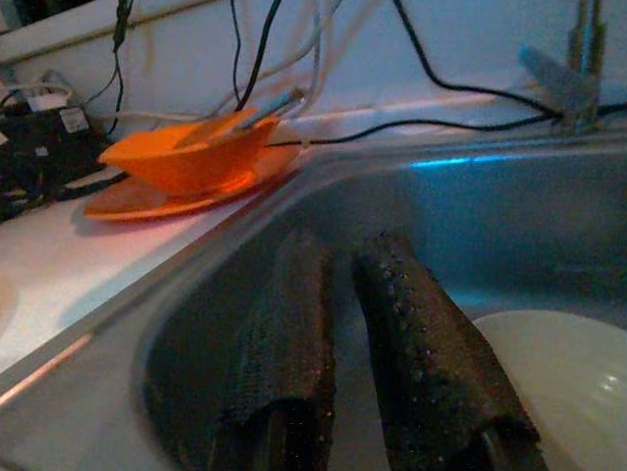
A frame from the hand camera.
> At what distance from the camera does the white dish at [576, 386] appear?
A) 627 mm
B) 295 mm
B) 295 mm
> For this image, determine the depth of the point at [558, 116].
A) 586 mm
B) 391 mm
B) 391 mm
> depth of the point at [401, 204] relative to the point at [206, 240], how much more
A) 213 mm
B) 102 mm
B) 102 mm
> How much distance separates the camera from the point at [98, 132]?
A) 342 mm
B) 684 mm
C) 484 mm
B) 684 mm
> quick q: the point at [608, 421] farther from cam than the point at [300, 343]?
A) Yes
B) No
A) Yes
